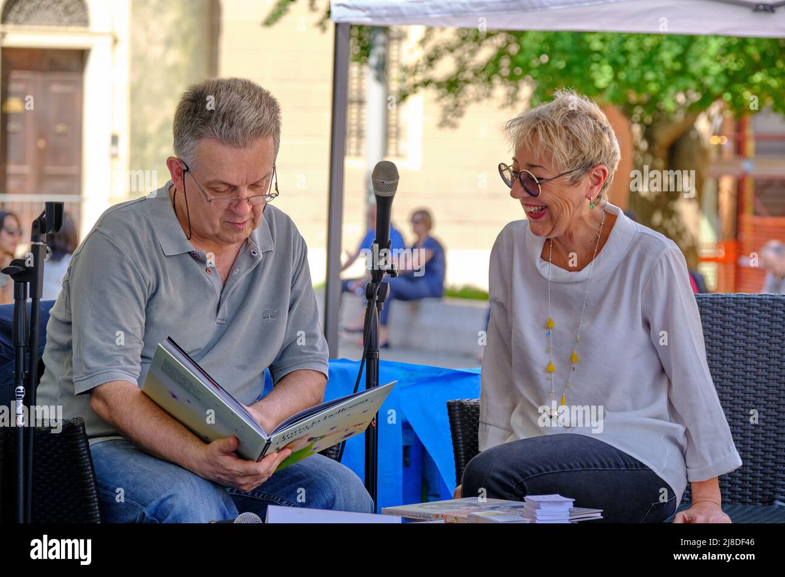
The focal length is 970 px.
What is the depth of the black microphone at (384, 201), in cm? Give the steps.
Opposite edges: (387, 160), (387, 274)
True span across the line of sight ≈ 31.0 cm
Span in the image = 274 - 160 = 114 px
Distance = focal length * true span / span in the image = 970 * 31.0 / 114 = 263.8 cm
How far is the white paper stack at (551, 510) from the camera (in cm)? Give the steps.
Opposite edges: (524, 508), (573, 508)
True span across the line of sight ≈ 10.1 cm
Span in the image = 573 - 524 = 49 px
Distance = focal length * true span / span in the image = 970 * 10.1 / 49 = 199.9 cm
